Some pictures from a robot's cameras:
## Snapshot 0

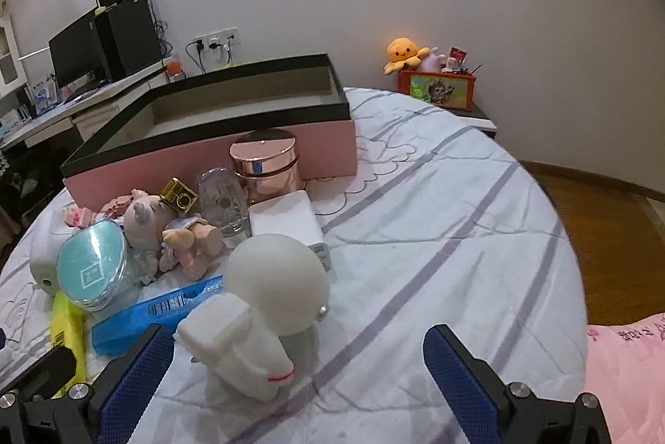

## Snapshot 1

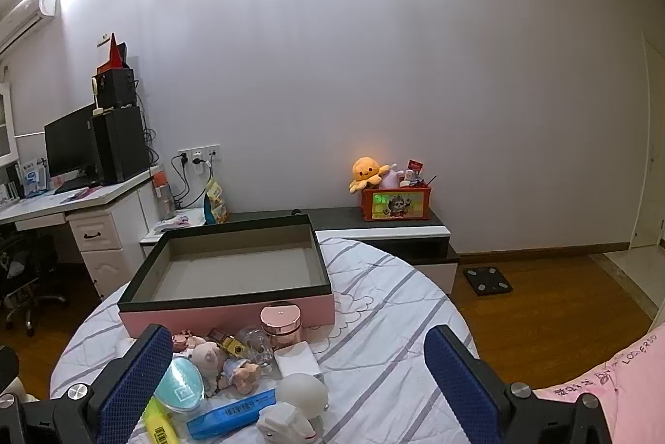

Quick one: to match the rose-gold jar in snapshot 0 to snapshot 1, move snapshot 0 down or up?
Down.
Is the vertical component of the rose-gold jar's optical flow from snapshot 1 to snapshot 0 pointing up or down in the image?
Up.
